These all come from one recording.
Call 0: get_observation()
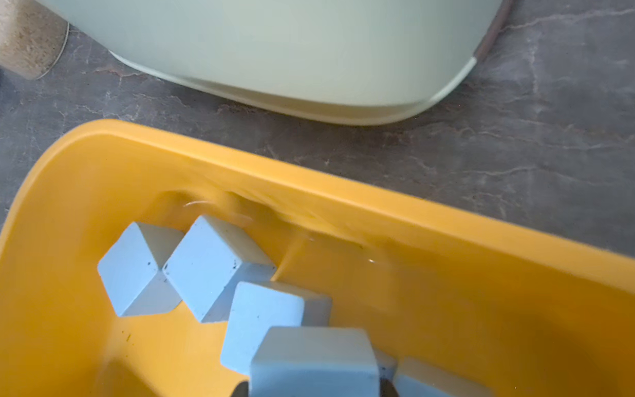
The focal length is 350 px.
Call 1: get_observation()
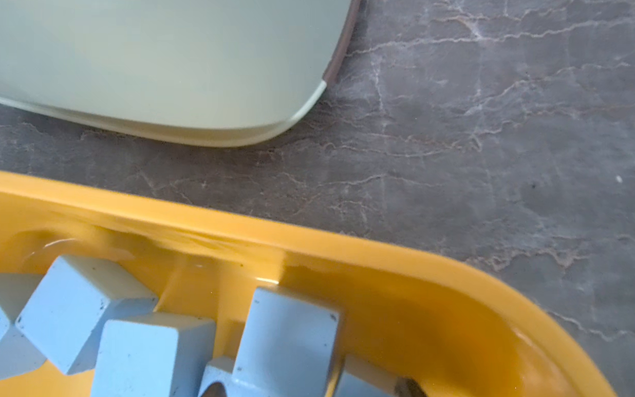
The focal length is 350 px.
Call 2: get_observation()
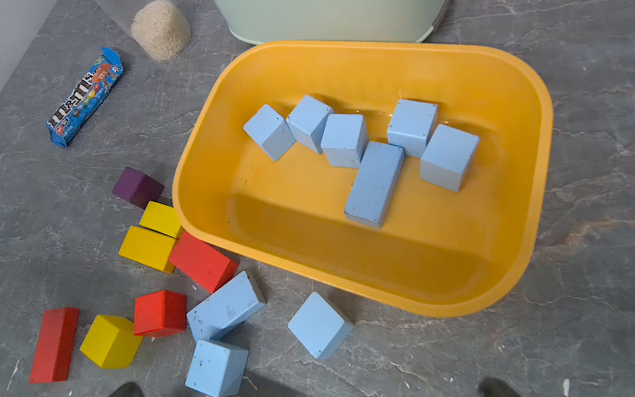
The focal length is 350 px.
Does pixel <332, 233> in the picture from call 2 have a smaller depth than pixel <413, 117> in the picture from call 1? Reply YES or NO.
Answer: NO
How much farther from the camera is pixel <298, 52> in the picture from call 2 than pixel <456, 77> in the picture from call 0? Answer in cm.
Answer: 15.5 cm
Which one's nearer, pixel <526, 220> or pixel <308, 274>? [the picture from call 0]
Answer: pixel <526, 220>
